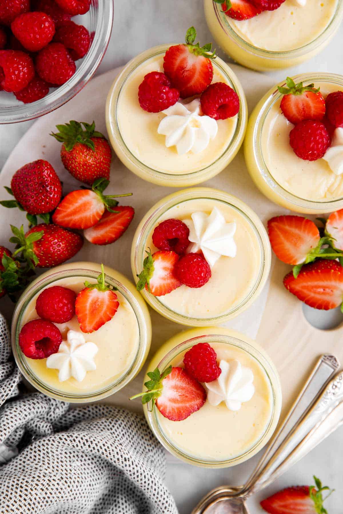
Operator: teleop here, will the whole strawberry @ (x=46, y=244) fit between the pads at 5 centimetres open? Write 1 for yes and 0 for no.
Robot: 1
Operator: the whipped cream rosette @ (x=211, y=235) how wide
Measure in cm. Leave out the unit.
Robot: 3.1
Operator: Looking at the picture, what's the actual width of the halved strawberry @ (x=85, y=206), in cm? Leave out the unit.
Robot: 2.3
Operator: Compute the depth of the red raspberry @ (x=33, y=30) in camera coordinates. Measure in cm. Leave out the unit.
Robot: 33.0
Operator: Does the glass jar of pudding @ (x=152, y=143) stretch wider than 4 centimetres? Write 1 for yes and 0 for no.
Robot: 1
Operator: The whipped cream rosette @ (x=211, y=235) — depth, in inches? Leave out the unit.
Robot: 13.7
